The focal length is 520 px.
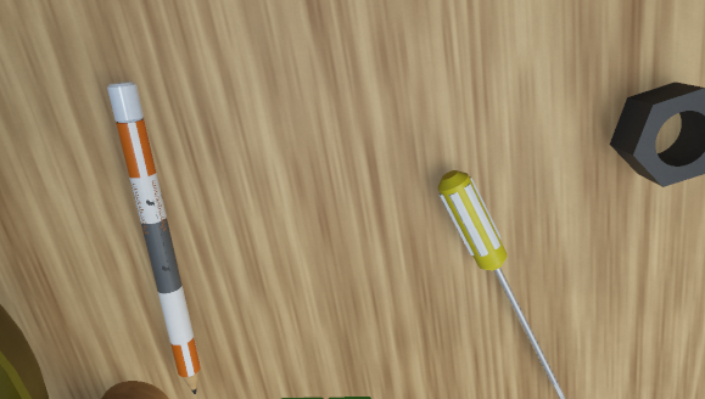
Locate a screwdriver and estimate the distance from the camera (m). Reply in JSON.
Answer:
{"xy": [485, 246], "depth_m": 0.200}

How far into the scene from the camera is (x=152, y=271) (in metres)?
0.205

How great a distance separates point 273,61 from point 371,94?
0.123ft

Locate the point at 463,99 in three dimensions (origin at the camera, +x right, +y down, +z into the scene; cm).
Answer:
(4.1, -3.8, 19.4)

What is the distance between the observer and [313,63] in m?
0.187

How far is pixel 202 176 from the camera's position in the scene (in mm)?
199

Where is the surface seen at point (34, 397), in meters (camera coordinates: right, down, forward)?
(-0.105, 0.065, 0.173)

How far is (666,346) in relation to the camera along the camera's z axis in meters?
0.236

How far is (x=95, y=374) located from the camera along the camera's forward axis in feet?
0.745

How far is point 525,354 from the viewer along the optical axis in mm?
234

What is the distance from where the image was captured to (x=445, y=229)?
0.211 m

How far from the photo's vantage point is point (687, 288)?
0.742 ft

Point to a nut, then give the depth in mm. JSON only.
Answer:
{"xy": [689, 142], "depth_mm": 195}

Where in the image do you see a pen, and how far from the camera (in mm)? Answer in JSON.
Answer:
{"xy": [155, 226], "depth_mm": 196}
